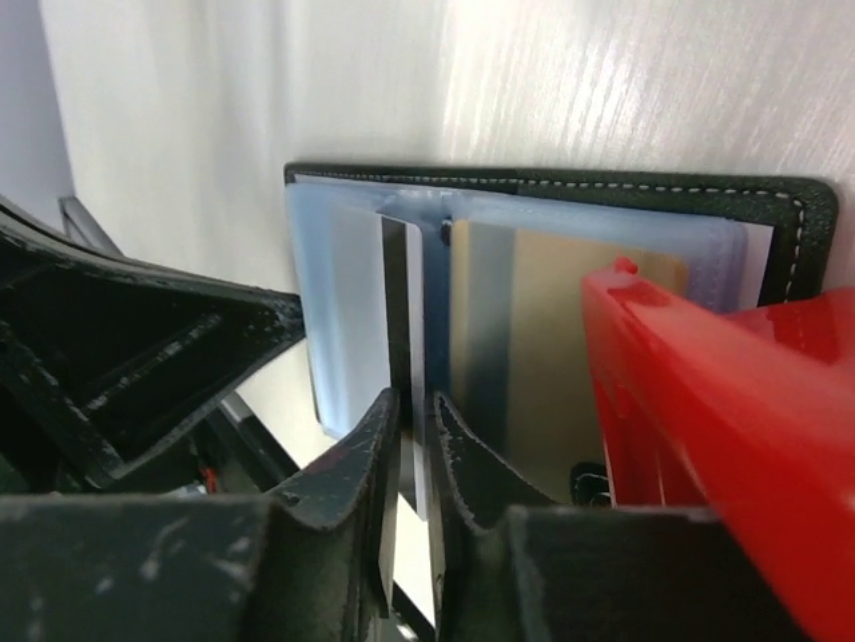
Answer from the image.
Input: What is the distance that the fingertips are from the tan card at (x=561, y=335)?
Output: 5.6 centimetres
